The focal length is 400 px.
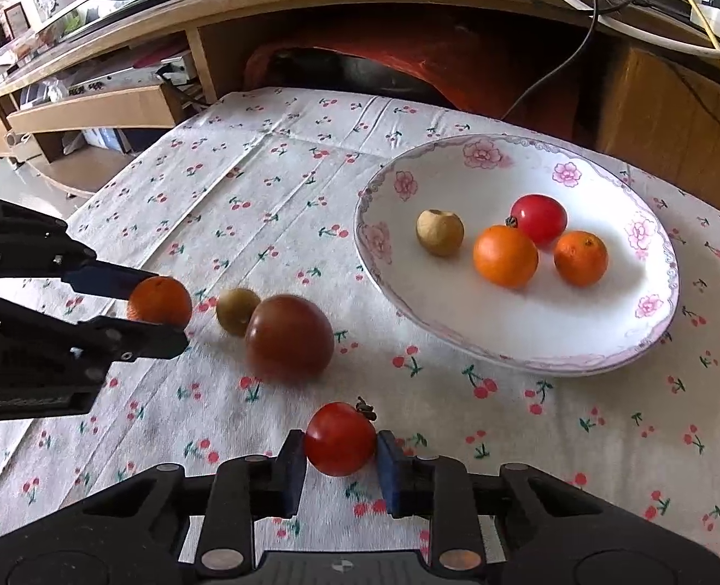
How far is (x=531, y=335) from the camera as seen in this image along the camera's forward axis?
0.604 feet

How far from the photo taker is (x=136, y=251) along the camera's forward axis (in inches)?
10.17

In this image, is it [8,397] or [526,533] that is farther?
[8,397]

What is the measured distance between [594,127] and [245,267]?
15.15 inches

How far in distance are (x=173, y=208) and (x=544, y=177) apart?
0.271 metres

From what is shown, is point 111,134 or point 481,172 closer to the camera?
point 481,172

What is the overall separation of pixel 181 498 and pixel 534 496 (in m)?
0.077

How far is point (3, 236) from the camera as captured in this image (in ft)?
0.424

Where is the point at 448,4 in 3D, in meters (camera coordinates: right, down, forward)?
(0.073, -0.238, 0.264)

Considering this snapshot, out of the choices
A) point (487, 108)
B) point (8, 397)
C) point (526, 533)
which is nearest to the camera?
point (526, 533)

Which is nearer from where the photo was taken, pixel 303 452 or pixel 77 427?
pixel 303 452

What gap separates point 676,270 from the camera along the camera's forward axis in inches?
6.62

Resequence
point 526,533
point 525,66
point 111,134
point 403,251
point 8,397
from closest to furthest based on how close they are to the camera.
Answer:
point 526,533
point 8,397
point 403,251
point 525,66
point 111,134

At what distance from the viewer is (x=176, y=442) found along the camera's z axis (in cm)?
17.2

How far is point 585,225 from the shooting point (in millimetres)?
228

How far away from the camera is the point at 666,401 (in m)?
0.158

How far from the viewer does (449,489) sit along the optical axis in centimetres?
8.0

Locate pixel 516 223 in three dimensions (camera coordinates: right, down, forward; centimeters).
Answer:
(8.8, -4.1, 21.5)

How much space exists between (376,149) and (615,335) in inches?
8.70

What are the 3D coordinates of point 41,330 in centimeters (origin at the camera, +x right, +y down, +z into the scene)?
(-11.7, 1.0, 11.5)

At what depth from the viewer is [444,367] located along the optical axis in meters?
0.188

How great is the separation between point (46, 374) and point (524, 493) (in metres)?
0.143

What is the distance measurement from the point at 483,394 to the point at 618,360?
0.065 metres
